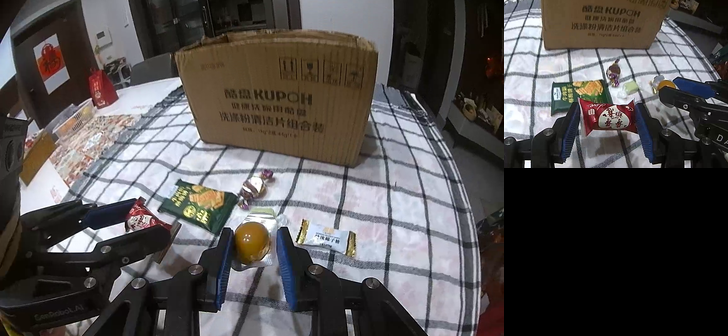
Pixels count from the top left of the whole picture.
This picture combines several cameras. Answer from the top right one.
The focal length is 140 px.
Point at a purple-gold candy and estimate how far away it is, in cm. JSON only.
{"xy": [614, 74], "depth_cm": 22.5}
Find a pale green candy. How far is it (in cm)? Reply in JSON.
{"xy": [630, 87], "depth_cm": 22.0}
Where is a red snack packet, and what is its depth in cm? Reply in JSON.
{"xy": [607, 118], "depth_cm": 10.7}
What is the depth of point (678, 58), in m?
0.322
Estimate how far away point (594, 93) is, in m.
0.197
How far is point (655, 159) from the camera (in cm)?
6.1
